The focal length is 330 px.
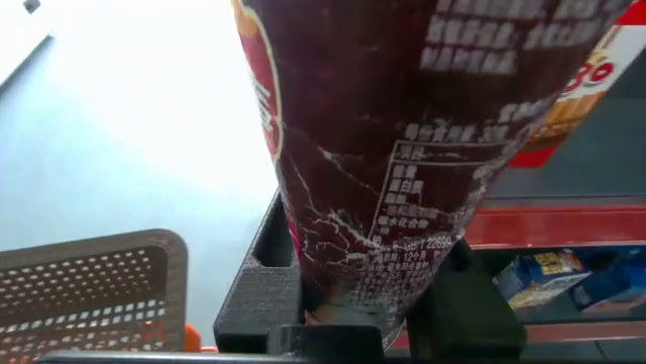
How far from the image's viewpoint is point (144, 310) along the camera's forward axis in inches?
13.48

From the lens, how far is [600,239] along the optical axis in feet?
1.025

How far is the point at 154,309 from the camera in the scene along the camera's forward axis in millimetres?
341

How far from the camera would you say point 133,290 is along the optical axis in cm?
33.3

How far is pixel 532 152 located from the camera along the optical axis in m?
0.305

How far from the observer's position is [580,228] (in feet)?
1.010

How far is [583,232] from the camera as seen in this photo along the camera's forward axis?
30.9 cm
